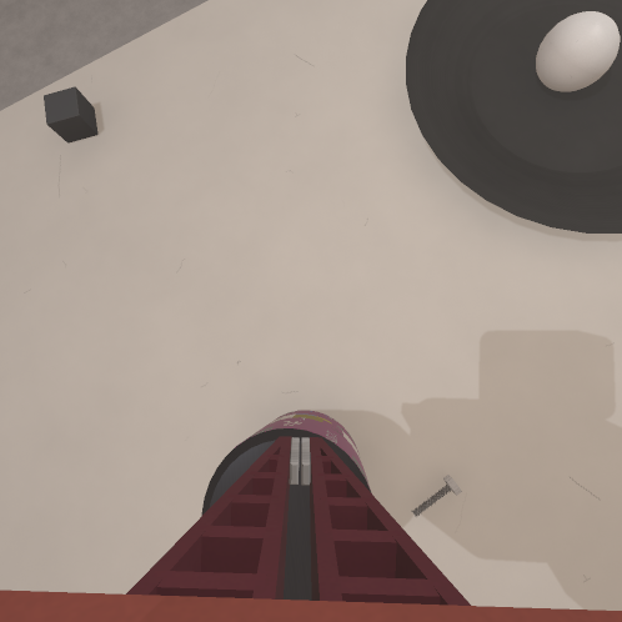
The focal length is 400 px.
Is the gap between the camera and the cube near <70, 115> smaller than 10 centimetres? no
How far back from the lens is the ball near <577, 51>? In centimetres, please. approx. 26.3 centimetres
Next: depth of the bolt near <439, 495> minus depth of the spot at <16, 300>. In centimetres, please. approx. -4.6 centimetres
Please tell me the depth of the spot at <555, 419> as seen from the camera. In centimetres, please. approx. 27.0 centimetres
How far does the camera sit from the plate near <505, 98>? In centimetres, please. approx. 30.6 centimetres
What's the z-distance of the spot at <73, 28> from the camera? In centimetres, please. approx. 149.5 centimetres
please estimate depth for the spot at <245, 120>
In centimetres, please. approx. 32.0 centimetres
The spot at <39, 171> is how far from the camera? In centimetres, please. approx. 32.4 centimetres
